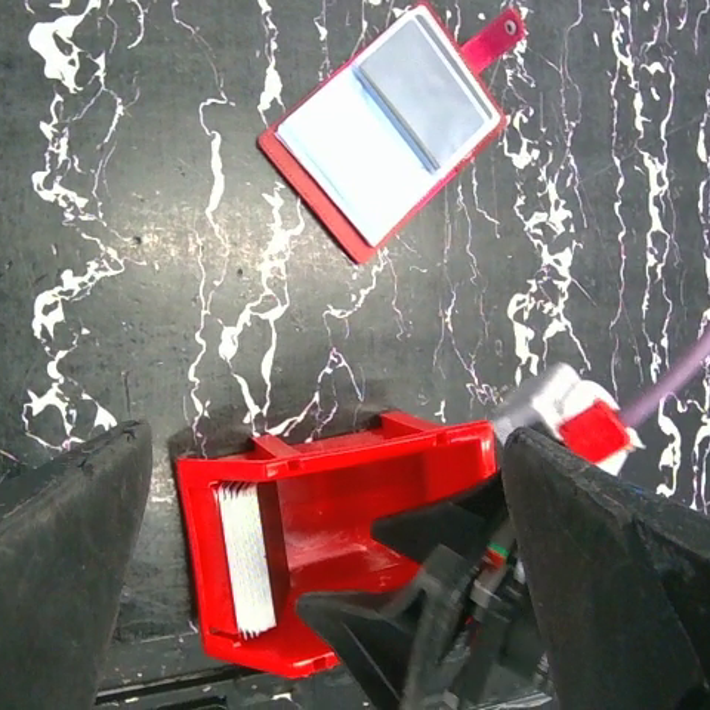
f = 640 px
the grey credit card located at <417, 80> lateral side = right
